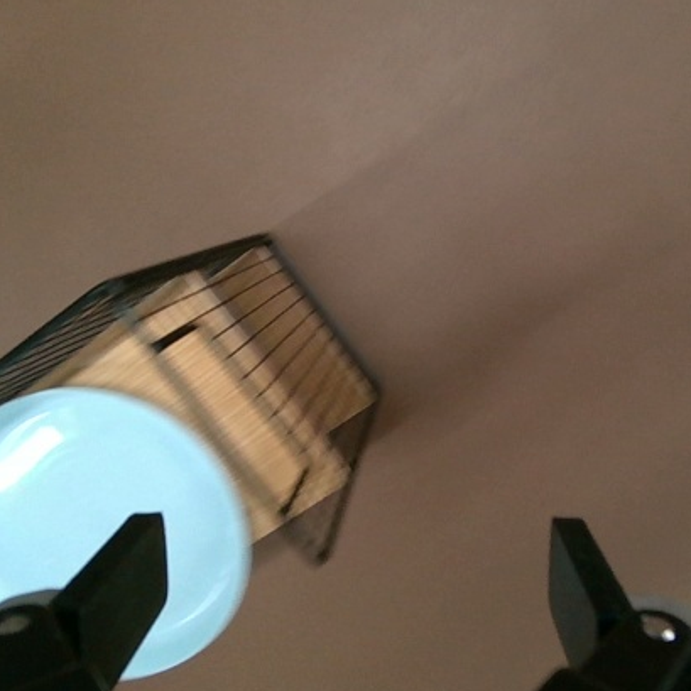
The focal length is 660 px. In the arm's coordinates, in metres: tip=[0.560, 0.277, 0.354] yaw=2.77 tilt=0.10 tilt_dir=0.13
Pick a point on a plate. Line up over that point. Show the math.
Plate: pixel (93, 527)
Going straight down, the gripper lands at: (430, 297)
Gap right in the image ≈ -0.192 m
Gap up in the image ≈ -0.112 m
Image right, in the arm's axes = (cos(yaw), sin(yaw)) = (cos(2.77), sin(2.77)) = (-0.932, 0.363)
Image up, in the arm's axes = (-sin(yaw), cos(yaw)) = (-0.363, -0.932)
Move = gap right × image right + gap up × image up = -0.192 × (-0.932, 0.363) + (-0.112) × (-0.363, -0.932) = (0.220, 0.035) m
New position = tip + move = (0.560, 0.277) + (0.220, 0.035) = (0.780, 0.312) m
Length of the move = √(0.220² + 0.035²) = 0.223 m
Lined up already (within 0.02 m)? 0.223 ≥ 0.02, so no
